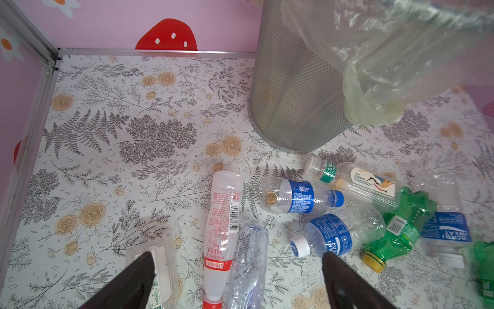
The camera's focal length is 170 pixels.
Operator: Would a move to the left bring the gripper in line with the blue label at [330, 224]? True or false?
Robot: false
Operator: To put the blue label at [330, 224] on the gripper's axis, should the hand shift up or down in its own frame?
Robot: Shift down.
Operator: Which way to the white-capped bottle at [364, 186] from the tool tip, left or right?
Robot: Right, as far as I can tell.
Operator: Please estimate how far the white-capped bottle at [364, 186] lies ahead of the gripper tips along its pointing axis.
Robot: It's 7.9 inches.
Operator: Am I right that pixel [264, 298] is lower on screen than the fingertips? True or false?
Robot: True.
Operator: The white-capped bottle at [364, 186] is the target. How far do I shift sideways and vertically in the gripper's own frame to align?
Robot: Shift 9.1 inches right and 3.5 inches down.
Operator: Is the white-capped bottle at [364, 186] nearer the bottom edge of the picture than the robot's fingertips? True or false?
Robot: False.
